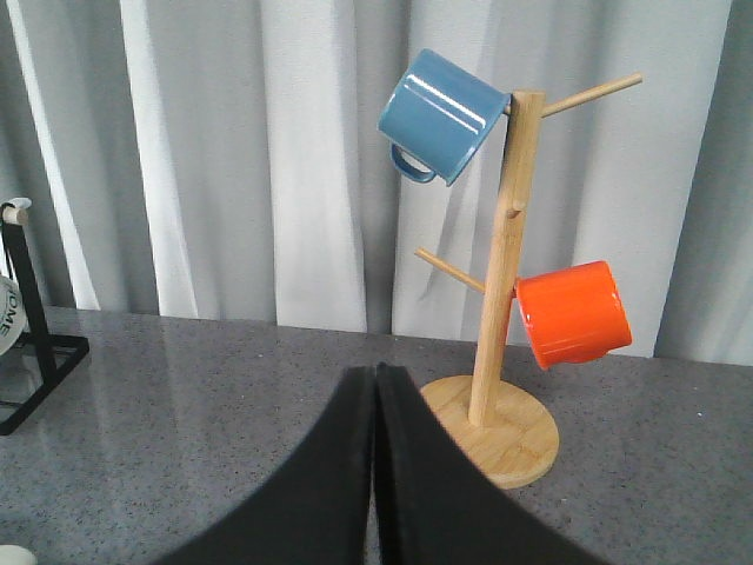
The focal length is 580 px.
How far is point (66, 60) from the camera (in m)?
0.57
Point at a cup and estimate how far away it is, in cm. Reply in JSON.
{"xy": [440, 112], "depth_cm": 37.4}
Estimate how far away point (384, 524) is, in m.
0.09
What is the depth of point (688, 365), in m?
0.60
